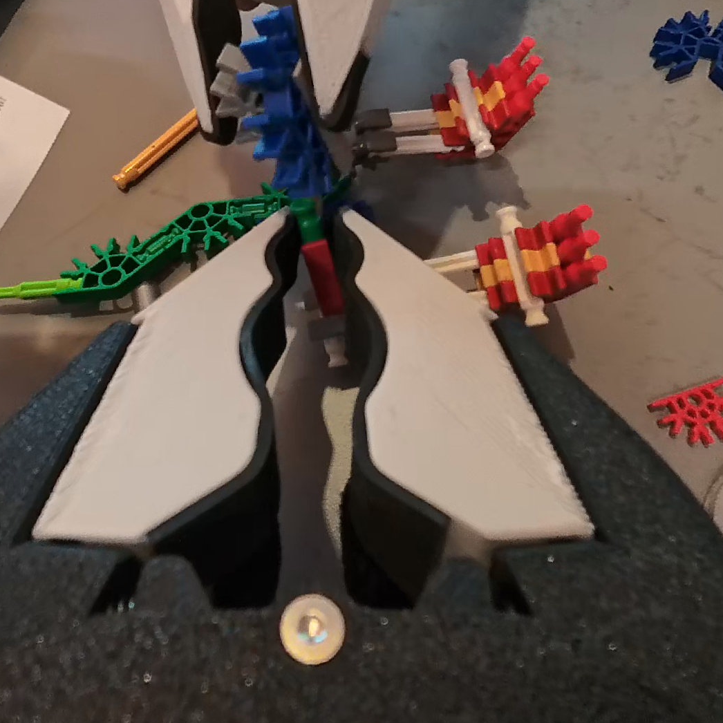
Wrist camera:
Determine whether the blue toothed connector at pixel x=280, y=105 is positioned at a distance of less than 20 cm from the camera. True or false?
True.
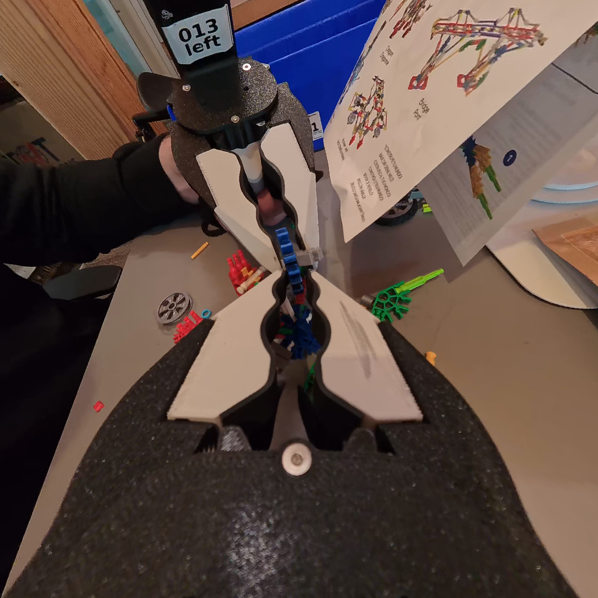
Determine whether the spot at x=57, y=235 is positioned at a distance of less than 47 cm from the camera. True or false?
True.
